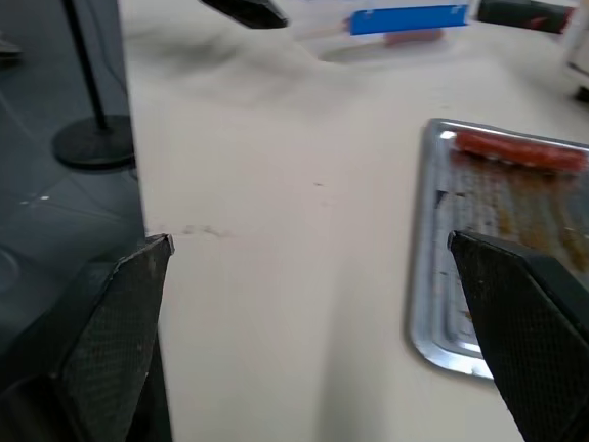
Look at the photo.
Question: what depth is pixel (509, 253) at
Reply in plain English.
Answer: The depth of pixel (509, 253) is 7.8 centimeters.

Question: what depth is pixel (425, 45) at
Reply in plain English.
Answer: The depth of pixel (425, 45) is 45.6 centimeters.

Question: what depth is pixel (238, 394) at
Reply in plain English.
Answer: The depth of pixel (238, 394) is 15.7 centimeters.

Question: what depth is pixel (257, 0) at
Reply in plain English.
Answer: The depth of pixel (257, 0) is 32.7 centimeters.

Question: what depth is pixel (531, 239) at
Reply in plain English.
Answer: The depth of pixel (531, 239) is 23.1 centimeters.

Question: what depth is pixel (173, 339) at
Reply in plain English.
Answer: The depth of pixel (173, 339) is 17.1 centimeters.

